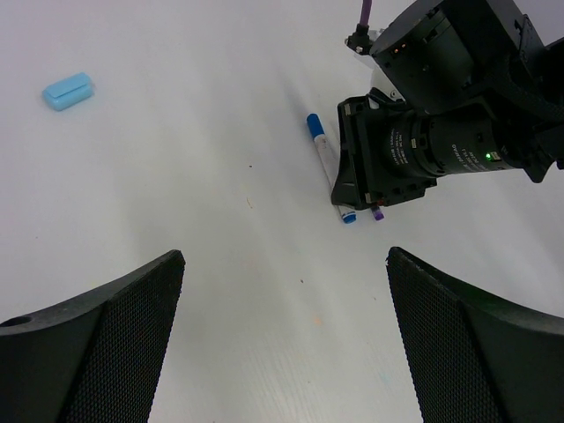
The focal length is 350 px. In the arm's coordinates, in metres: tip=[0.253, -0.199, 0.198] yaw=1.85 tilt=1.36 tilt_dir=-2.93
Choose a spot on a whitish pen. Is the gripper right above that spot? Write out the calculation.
Whitish pen: pixel (324, 163)
Spot straight below the gripper: (221, 324)
Gap right in the image ≈ 0.105 m
Gap up in the image ≈ 0.189 m
Image right, in the arm's axes = (cos(yaw), sin(yaw)) = (cos(1.85), sin(1.85)) = (-0.276, 0.961)
Image up, in the arm's axes = (-sin(yaw), cos(yaw)) = (-0.961, -0.276)
Move = gap right × image right + gap up × image up = 0.105 × (-0.276, 0.961) + 0.189 × (-0.961, -0.276) = (-0.211, 0.049) m
Target = tip + move = (0.253, -0.199) + (-0.211, 0.049) = (0.042, -0.150) m
Distance to move = √((-0.211)² + 0.049²) = 0.217 m
Lined up (within 0.02 m)? 0.217 ≥ 0.02, so no
